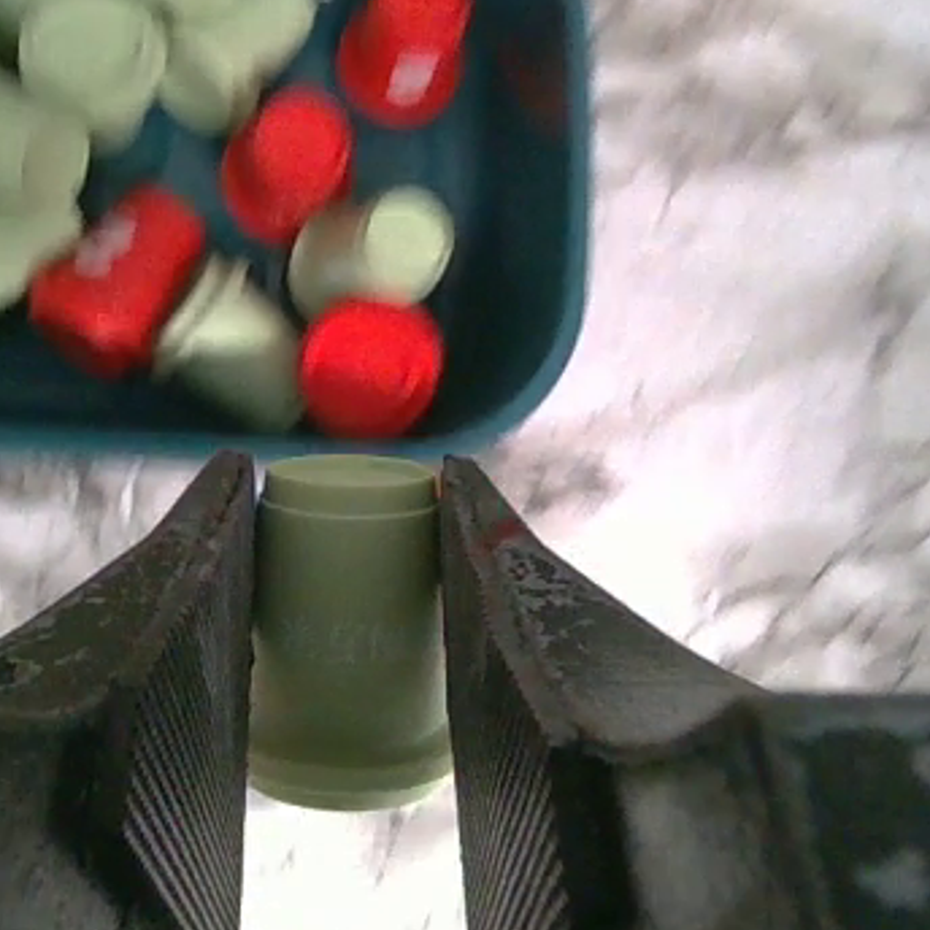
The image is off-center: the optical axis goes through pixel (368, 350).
What move, in inches along the camera axes (x right, y down, z forward), would bring the gripper's fingertips exactly to the red coffee capsule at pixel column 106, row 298?
Answer: -2.3, -1.2, 4.6
